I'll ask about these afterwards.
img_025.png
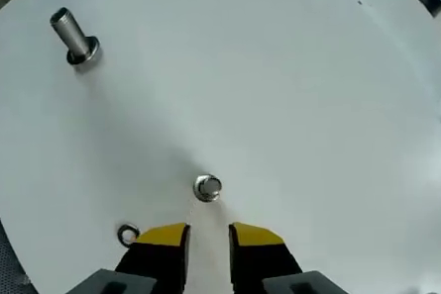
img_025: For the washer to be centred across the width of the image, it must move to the right.
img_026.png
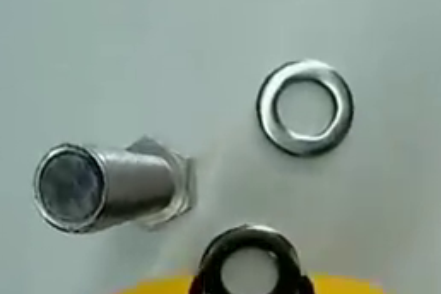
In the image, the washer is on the right.
